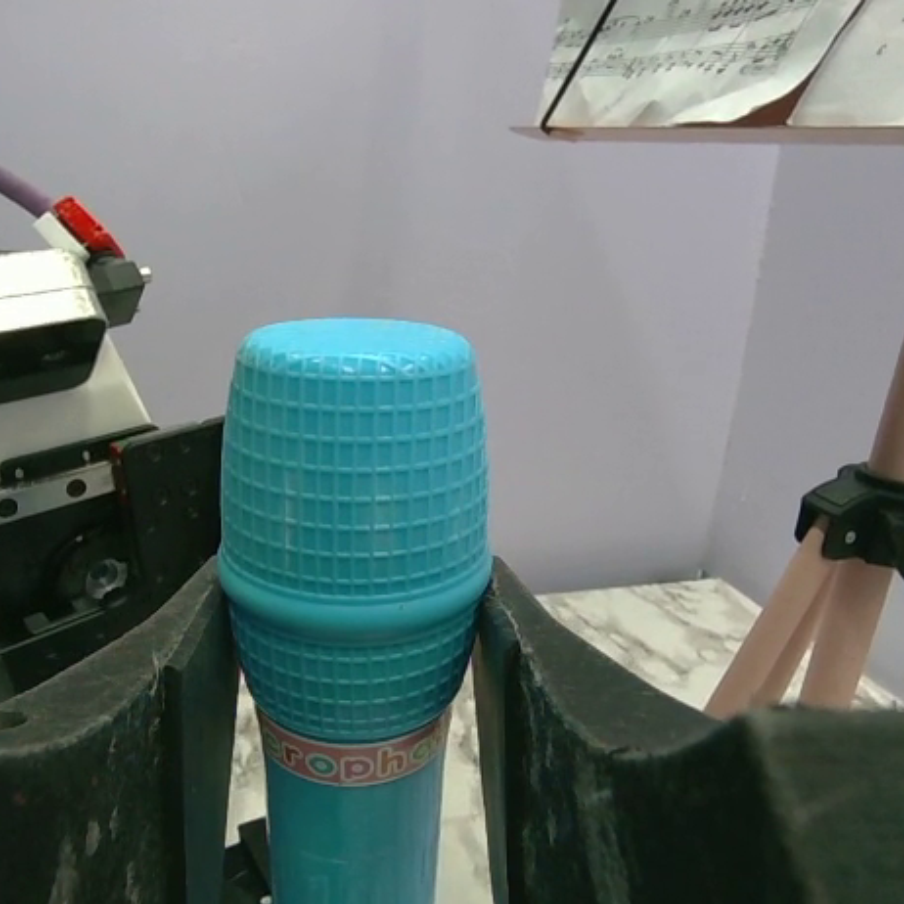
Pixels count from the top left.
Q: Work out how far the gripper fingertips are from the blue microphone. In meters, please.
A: 0.045
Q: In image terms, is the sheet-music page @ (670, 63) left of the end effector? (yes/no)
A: no
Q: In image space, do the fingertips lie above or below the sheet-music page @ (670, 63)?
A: below
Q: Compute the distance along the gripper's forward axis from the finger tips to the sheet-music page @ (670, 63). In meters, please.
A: 0.223
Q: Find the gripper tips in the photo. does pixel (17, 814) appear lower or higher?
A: lower
